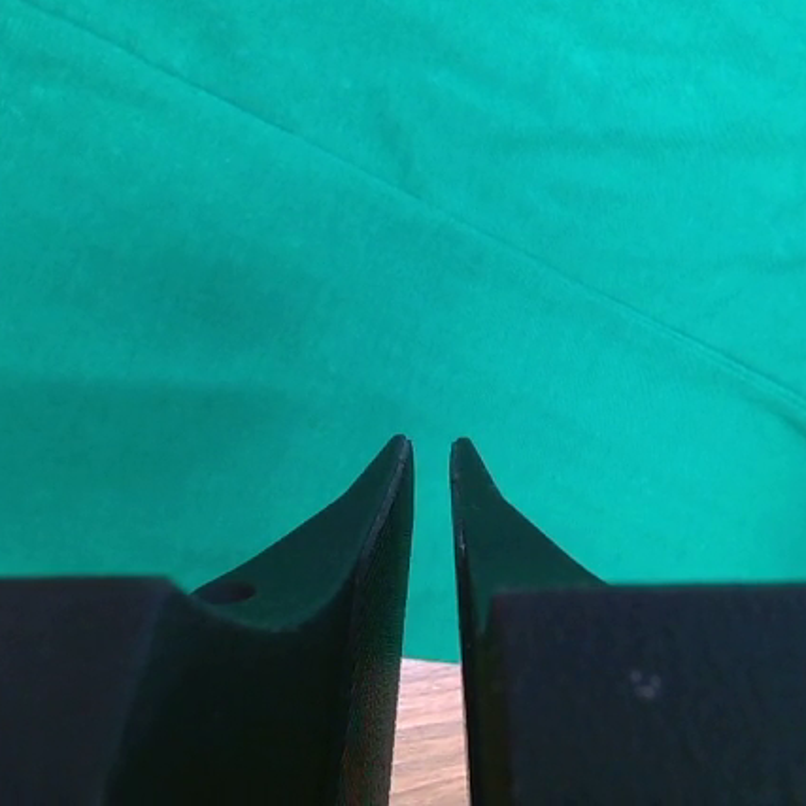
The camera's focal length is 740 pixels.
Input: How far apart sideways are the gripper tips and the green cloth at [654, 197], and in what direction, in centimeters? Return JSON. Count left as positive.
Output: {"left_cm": -6.9}
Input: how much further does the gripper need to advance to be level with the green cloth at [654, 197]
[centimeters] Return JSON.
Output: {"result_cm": 11.2}
